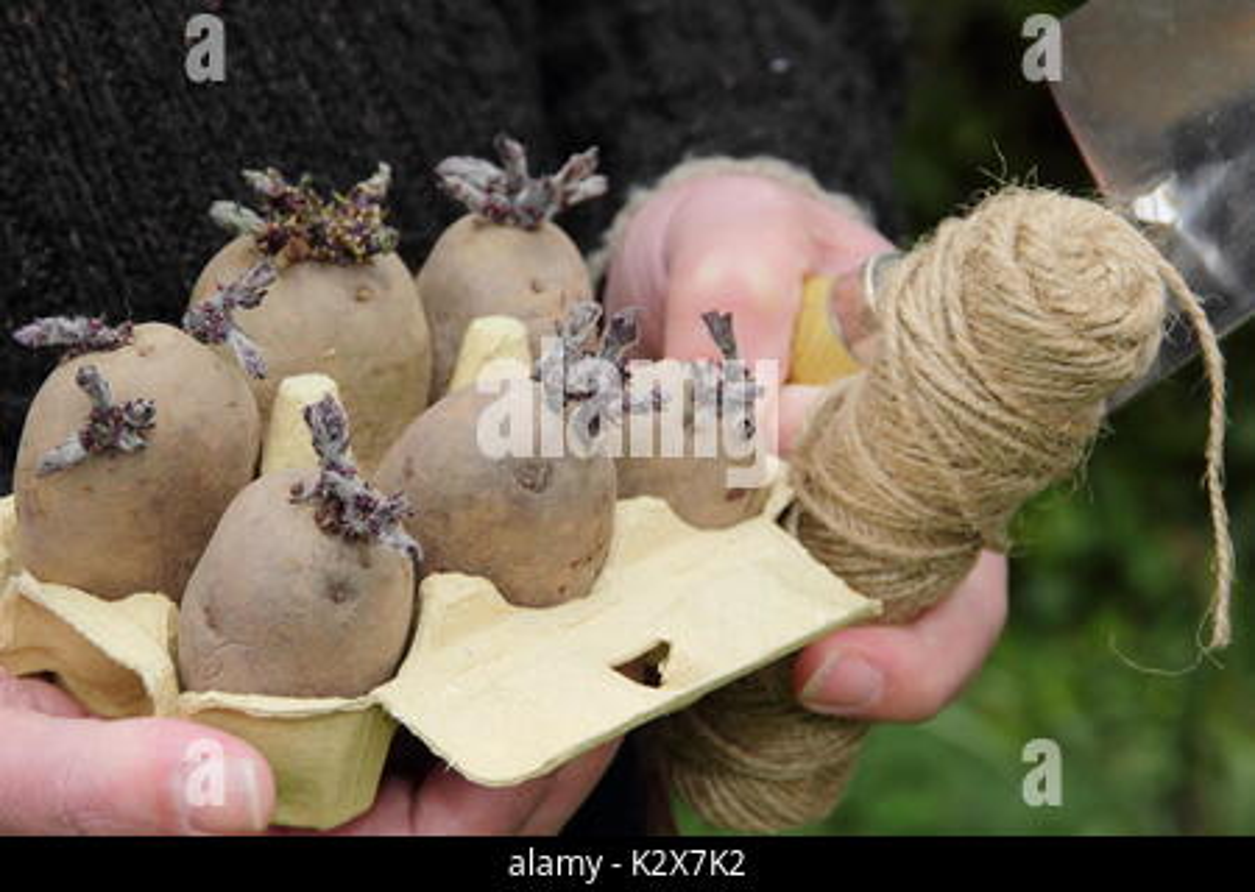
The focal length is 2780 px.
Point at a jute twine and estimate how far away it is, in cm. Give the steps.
Pixel: (946, 458)
Opposite edges: (706, 815), (1114, 218)
Apparent size = √((1114 - 706)² + (815 - 218)²) = 723 px
Real size ≈ 17.5 cm
Depth = focal length × real size / apparent size = 2780 × 17.5 / 723 = 67.3 cm
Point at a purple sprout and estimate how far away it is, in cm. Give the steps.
Pixel: (313, 218)
Opposite edges: (210, 210), (397, 232)
Apparent size = √((397 - 210)² + (232 - 210)²) = 188 px
Real size ≈ 4.4 cm
Depth = focal length × real size / apparent size = 2780 × 4.4 / 188 = 65.1 cm
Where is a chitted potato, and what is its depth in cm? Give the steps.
Pixel: (330, 302)
Opposite edges: (257, 174), (402, 427)
Apparent size = √((402 - 257)² + (427 - 174)²) = 292 px
Real size ≈ 6.8 cm
Depth = focal length × real size / apparent size = 2780 × 6.8 / 292 = 64.7 cm
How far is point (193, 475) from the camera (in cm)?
61.3
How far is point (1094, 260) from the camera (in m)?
0.647
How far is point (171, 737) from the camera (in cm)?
58.5
